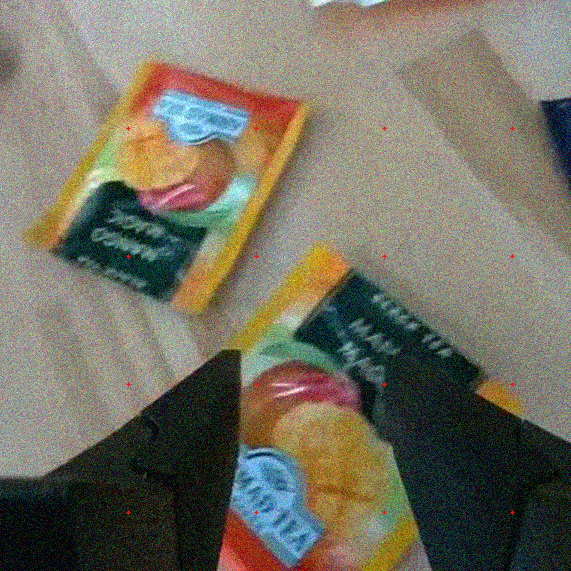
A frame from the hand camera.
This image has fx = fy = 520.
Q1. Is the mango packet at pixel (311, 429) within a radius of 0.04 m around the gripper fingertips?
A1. yep

